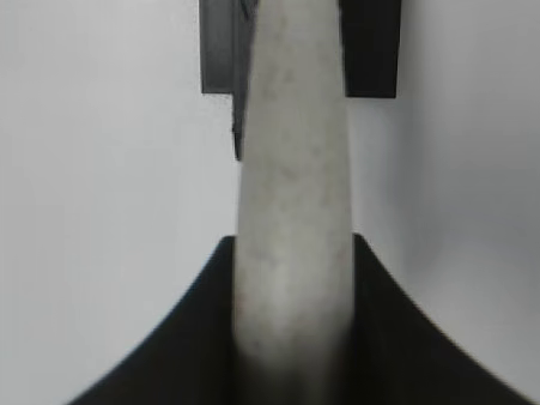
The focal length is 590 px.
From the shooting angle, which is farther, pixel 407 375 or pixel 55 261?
pixel 55 261

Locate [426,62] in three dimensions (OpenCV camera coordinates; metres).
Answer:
(0.062, -0.055, 0.227)

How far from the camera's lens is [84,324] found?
0.28 meters

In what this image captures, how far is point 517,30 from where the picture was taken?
0.22 metres

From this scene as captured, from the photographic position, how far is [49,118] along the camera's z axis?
9.75 inches

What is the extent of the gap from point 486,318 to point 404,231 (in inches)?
2.20

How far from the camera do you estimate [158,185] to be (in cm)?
25.4

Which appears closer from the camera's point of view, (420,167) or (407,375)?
(407,375)

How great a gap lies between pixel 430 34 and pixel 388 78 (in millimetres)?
23

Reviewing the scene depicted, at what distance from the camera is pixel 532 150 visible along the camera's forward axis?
0.772 feet

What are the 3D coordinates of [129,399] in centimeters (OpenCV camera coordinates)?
(-1.6, 2.2, 7.0)

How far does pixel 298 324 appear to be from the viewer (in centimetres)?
9.1

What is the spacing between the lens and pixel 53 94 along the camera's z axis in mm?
244

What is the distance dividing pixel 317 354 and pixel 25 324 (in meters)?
0.23

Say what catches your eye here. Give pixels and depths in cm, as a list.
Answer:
- pale knife handle (295, 187): 9.6 cm

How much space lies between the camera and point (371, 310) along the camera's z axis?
0.294 ft

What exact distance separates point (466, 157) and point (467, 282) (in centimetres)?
5.7
